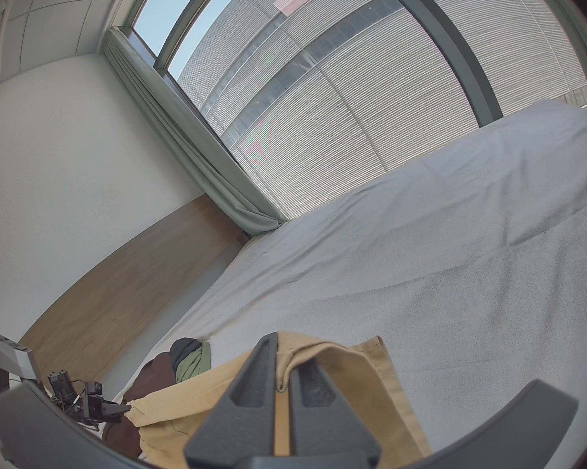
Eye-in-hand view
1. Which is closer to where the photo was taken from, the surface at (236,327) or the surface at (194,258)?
the surface at (236,327)
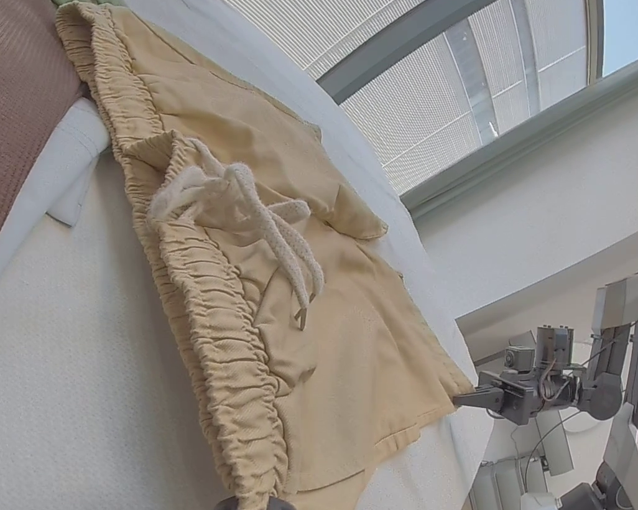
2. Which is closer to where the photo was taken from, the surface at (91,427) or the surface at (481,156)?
the surface at (91,427)
